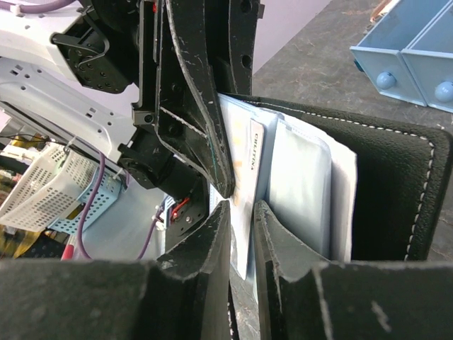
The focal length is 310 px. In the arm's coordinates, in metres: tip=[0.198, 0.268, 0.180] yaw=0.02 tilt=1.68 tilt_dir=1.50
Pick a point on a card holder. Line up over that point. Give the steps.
Card holder: pixel (405, 152)
Going straight down, the gripper lands at: (380, 315)
Error right in the picture ≈ 0.074 m
Error up in the picture ≈ -0.031 m (measured in the arm's xy plane; from this camera angle, the point appears above the landing spot)
Picture right, in the arm's axes = (cos(yaw), sin(yaw)) = (cos(0.02), sin(0.02)) = (1.000, 0.020)
Picture up, in the arm's axes = (-sin(yaw), cos(yaw)) = (-0.020, 1.000)
Move = error right · picture right + error up · picture up = 0.074 · (1.000, 0.020) + (-0.031) · (-0.020, 1.000) = (0.075, -0.030) m
Goal = tip + move = (0.198, 0.268) + (0.075, -0.030) = (0.273, 0.238) m
Distance to move = √(0.075² + (-0.030)²) = 0.081 m
Lined up before moving (within 0.02 m)? 0.081 ≥ 0.02, so no
